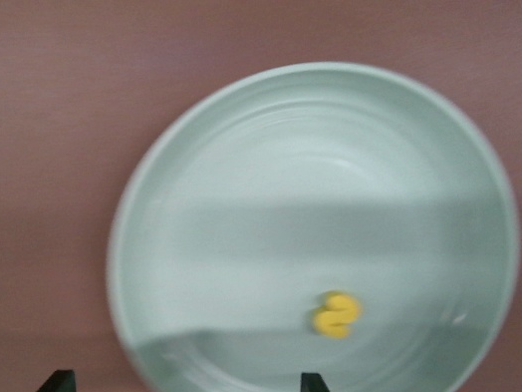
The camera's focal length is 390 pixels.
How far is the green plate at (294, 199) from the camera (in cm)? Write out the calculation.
True size ≈ 19.8 cm
Edges: (110, 304), (515, 208)
Size in pixels = sqrt((515 - 110)^2 + (304 - 208)^2) = 416 px
Depth = focal length * true size / size in pixels = 390 * 19.8 / 416 = 18.6 cm
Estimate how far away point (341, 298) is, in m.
0.209
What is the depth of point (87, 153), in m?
0.198
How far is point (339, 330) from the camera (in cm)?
21.2
